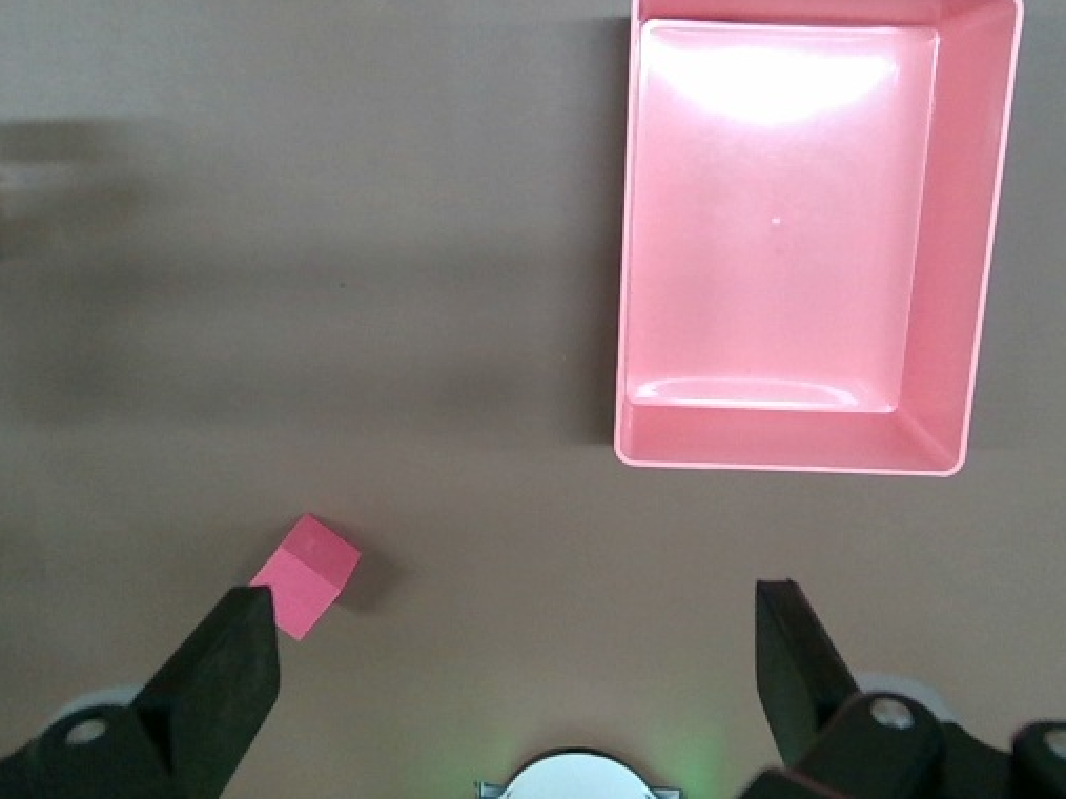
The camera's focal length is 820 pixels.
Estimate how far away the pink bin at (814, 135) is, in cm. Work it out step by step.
Real span: about 25.4 cm
Opposite edges: (626, 219), (991, 234)
Span in the image = sqrt((991 - 626)^2 + (234 - 219)^2) = 365 px
Distance from the camera = focal length * real span / span in the image = 820 * 25.4 / 365 = 57.1 cm
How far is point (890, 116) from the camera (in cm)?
60.5
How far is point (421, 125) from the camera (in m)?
0.621
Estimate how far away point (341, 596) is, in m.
0.707
